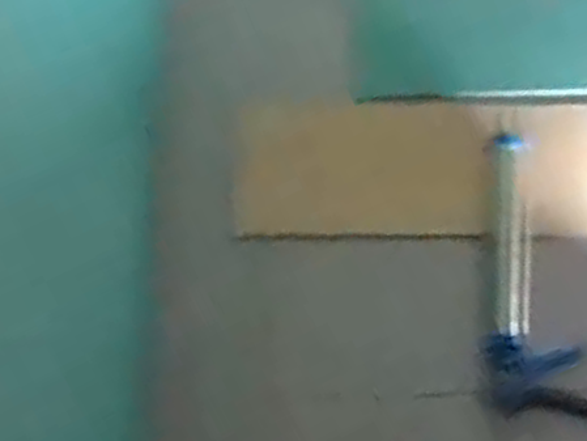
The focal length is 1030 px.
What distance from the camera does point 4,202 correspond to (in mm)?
1317

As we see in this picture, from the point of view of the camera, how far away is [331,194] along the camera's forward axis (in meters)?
1.75

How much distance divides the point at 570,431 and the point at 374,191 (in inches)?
20.33

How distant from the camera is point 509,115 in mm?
1719

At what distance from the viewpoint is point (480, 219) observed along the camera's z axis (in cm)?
175.7

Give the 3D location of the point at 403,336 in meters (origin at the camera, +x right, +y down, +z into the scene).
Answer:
(0.177, 0.187, 1.640)

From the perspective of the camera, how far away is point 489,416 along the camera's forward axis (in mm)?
1625

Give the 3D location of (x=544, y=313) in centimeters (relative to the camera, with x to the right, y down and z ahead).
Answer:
(39.1, 14.4, 158.1)

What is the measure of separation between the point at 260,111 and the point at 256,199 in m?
0.14

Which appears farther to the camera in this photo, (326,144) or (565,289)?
(326,144)

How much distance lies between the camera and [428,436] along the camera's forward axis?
1.64 metres

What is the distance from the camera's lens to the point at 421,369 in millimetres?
1635

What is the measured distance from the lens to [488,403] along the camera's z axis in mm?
1621

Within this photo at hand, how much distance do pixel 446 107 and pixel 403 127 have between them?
0.08 metres

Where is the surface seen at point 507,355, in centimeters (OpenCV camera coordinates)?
(34.0, 21.3, 160.8)

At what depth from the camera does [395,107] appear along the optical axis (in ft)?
5.75

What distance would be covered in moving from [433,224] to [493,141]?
173 millimetres

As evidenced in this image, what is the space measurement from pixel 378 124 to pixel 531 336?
0.44 meters

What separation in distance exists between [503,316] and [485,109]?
35.6 cm

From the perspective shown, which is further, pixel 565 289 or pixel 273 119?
pixel 273 119
